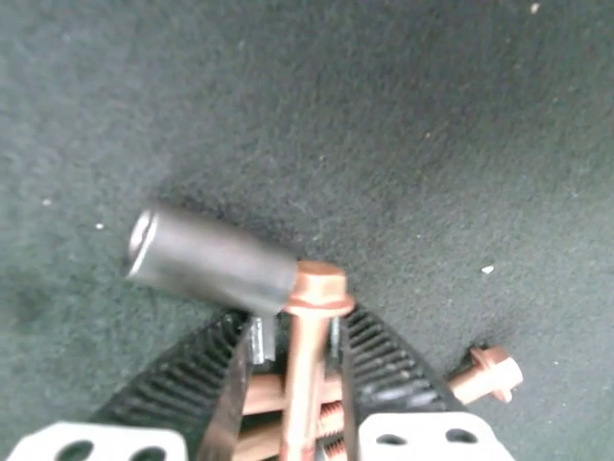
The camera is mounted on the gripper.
Give the 3D distance separating the copper bolt @ 317,293 and the tabletop @ 432,144. I need it in inches. Digits only.
Answer: 2.0
Depth check: is the copper bolt @ 317,293 in front of the loose bolt @ 489,369 from the camera's point of view?
Answer: Yes.
Which one is closer to the lens, the point at 232,59 or the point at 287,301, in this image?
Answer: point at 232,59
i need the depth for the tabletop @ 432,144
I need it in inches. Digits only.
Answer: 4.7
